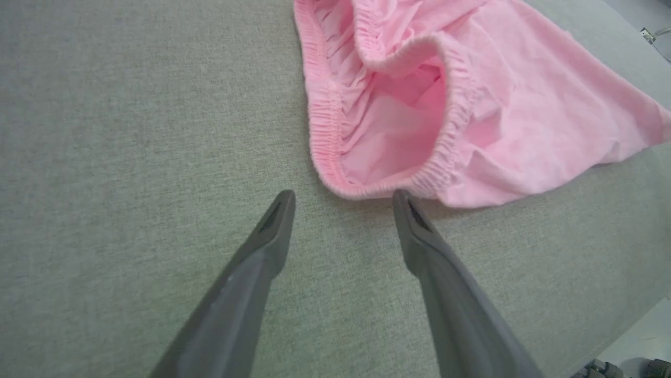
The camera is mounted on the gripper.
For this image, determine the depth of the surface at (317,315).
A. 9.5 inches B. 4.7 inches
B

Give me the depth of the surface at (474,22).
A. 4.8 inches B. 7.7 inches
B

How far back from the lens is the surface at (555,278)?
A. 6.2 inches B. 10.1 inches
A

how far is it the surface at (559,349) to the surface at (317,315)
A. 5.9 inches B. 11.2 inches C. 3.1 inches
A

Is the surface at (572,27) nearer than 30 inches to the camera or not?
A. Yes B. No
A

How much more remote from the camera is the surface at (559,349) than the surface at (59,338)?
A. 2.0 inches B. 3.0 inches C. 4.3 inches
A

